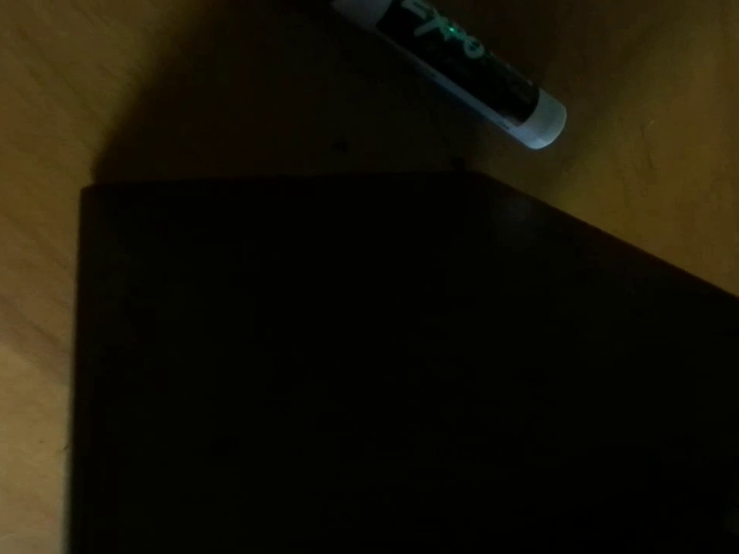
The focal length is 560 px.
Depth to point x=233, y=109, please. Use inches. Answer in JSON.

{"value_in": 7}

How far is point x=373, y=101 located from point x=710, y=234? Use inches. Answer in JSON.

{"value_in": 8}

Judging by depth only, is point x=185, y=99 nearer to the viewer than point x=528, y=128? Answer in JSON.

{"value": true}

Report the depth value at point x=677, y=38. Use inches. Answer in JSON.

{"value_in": 9}

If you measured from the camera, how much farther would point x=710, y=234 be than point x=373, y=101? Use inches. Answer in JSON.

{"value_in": 4}

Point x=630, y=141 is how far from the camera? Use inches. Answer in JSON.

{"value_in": 9}

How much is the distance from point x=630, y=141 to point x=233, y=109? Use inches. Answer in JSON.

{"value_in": 7}

